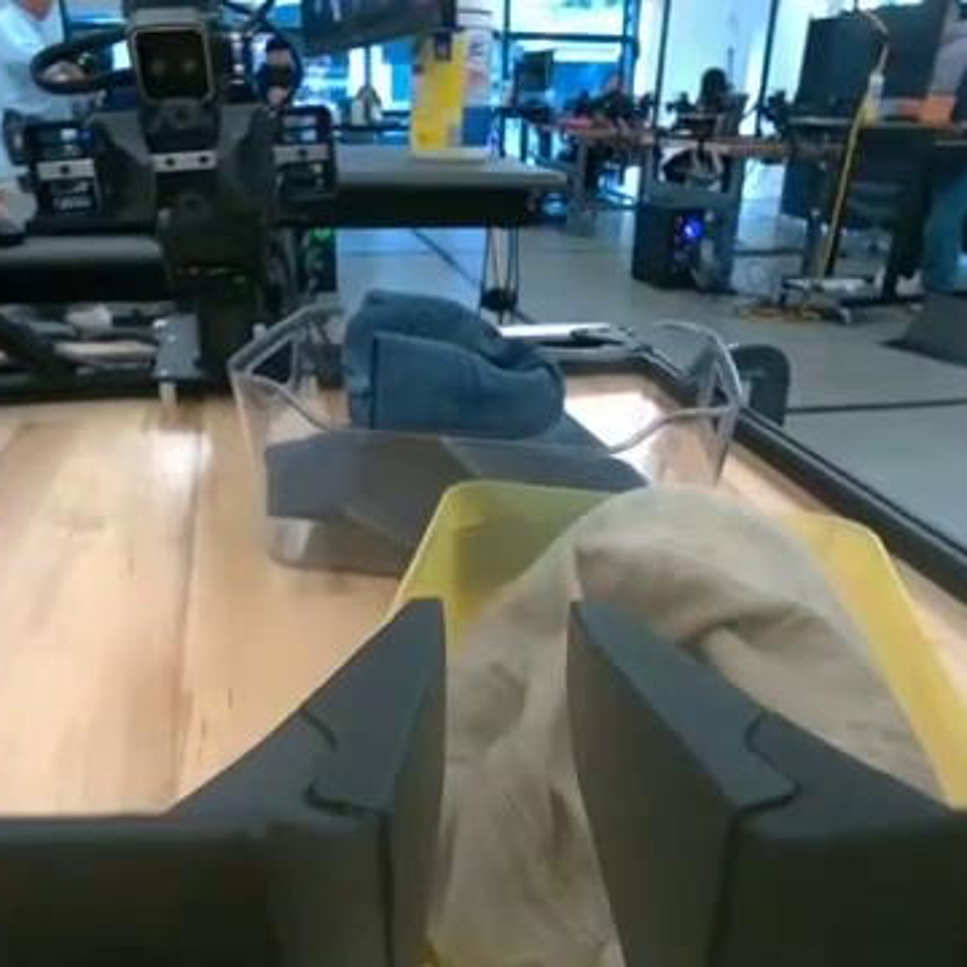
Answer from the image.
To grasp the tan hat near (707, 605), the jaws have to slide right.
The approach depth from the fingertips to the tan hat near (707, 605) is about 132 mm.
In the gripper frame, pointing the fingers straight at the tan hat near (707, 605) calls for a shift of 70 mm to the right and 66 mm down.
